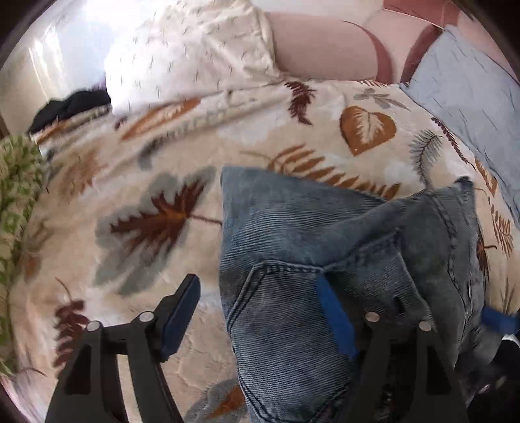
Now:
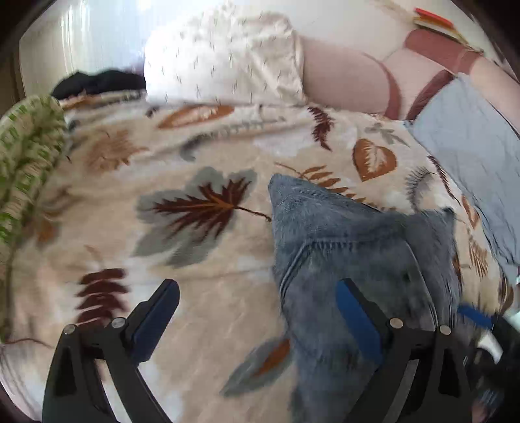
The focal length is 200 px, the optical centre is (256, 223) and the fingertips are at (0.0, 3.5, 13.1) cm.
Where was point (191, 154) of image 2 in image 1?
[149, 161]
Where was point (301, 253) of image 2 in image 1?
[249, 281]
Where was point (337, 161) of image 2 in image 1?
[320, 136]
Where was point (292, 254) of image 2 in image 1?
[238, 282]
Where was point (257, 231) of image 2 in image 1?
[211, 243]
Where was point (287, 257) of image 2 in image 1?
[232, 287]
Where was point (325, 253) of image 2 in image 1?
[281, 278]
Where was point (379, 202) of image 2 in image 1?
[378, 178]
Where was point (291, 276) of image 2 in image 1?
[237, 311]
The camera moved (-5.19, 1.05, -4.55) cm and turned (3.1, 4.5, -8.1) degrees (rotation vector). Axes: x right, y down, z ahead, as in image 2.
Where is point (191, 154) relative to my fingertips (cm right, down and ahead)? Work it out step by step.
In image 1: (149, 161)
Lens distortion: too large to triangulate
Depth: about 26.0 cm
Right of the camera: about -9.2 cm
Down from the camera: about -9.7 cm
Offset = (right, down, depth) - fingertips = (-9.2, -9.7, 26.0) - (0.0, 3.5, 13.1) = (-9.2, -13.2, 12.9) cm
Would the fingertips close on that exact spot? no
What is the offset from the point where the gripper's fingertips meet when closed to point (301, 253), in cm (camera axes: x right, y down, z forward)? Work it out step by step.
In image 1: (249, 281)
Lens distortion: small
Corrected for the turn = (249, 281) rotated by (-3.1, -4.5, 8.1) degrees = (224, 291)
Shift in x = 224 - 301 = -77 px
Pixels from centre = 224 - 256 = -32 px
Depth = (focal length * move right - pixels from centre * move ahead) / shift = (200 * (-5.19) - (-32) * (-4.55)) / (-77) = (-1038 - 145.6) / (-77) = -1183.6 / (-77) = 15.4 cm
Right of the camera = (x - centre x) * depth / focal length = (301 - 256) * 15.4 / 200 = 3.5 cm
Down from the camera = (y - centre y) * depth / focal length = (253 - 223) * 15.4 / 200 = 2.3 cm
Offset = (right, down, depth) - fingertips = (3.5, 2.3, 15.4) - (0.0, 3.5, 13.1) = (3.5, -1.2, 2.3) cm
Would the fingertips close on that exact spot? no
